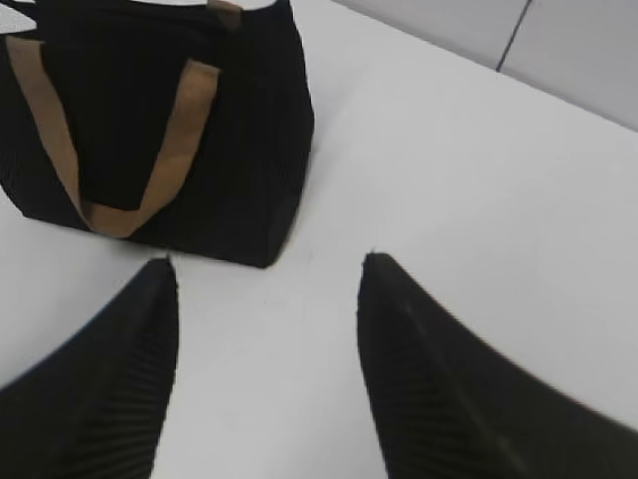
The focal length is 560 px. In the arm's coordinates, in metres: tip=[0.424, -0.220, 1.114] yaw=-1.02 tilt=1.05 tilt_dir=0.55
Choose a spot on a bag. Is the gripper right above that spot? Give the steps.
Bag: at (137, 106)
Spot straight below the gripper: below the image
Error right in the image ≈ -0.090 m
Error up in the image ≈ 0.236 m
Image right, in the arm's axes = (cos(yaw), sin(yaw)) = (cos(-1.02), sin(-1.02)) = (0.523, -0.852)
Image up, in the arm's axes = (-sin(yaw), cos(yaw)) = (0.852, 0.523)
Move = error right × image right + error up × image up = -0.090 × (0.523, -0.852) + 0.236 × (0.852, 0.523) = (0.154, 0.200) m
Target = tip + move = (0.424, -0.220) + (0.154, 0.200) = (0.578, -0.020) m
Length of the move = √(0.154² + 0.200²) = 0.252 m
Lined up (within 0.02 m)? 0.252 ≥ 0.02, so no
